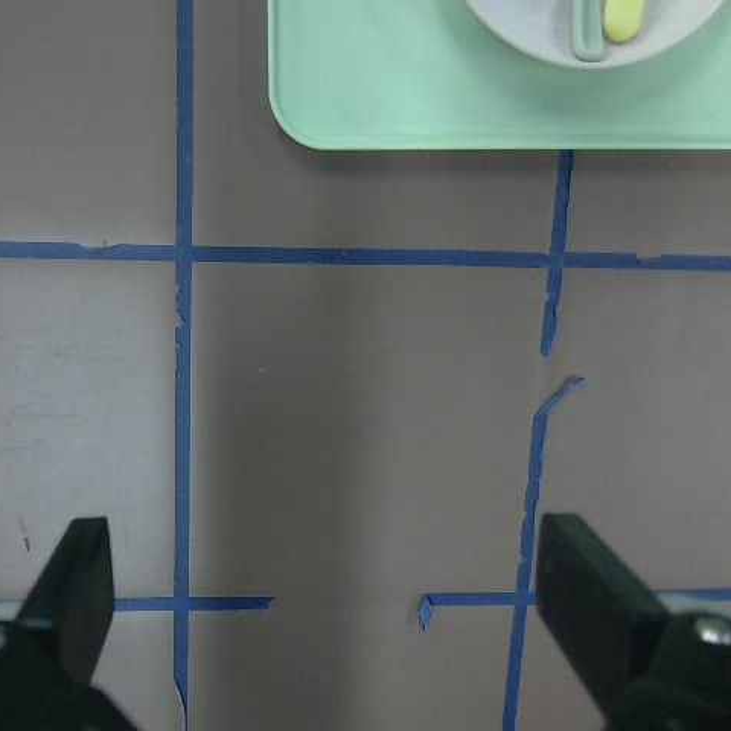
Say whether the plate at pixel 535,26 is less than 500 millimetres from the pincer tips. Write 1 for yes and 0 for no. 1
